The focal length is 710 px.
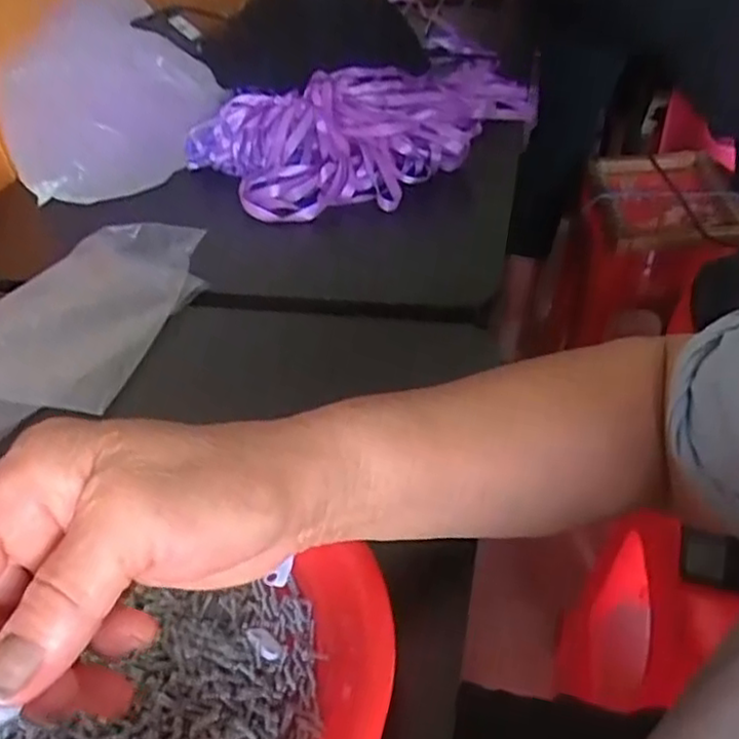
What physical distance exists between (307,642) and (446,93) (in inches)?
22.40

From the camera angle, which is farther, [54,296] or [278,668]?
[54,296]

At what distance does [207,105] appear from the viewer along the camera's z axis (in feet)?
2.313

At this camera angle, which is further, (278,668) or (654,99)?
(654,99)

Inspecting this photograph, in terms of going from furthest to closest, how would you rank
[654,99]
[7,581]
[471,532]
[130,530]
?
[654,99], [471,532], [7,581], [130,530]

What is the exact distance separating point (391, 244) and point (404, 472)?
43.0 cm

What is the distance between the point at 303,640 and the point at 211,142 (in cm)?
52.4

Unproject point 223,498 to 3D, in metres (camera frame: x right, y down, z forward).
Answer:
(-0.044, 0.039, 0.214)

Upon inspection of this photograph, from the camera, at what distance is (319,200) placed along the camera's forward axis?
0.638 meters

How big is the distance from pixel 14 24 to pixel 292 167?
0.309 meters

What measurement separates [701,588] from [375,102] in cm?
53.0

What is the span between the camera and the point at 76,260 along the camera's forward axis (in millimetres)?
571

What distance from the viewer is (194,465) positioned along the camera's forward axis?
21.3 cm

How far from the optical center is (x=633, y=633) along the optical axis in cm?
111.4

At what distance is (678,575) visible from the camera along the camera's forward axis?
0.636 metres

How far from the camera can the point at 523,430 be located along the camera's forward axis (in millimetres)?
315

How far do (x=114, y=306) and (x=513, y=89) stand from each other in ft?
1.590

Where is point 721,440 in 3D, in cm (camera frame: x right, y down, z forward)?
(14.4, 2.9, 28.8)

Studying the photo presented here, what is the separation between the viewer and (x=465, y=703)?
1.662ft

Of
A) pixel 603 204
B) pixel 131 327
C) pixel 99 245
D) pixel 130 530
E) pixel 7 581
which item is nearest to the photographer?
pixel 130 530

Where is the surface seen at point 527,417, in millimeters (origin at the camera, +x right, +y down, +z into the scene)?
(72, 22, 321)

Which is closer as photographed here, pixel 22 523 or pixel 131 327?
pixel 22 523

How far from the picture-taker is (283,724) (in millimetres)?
279
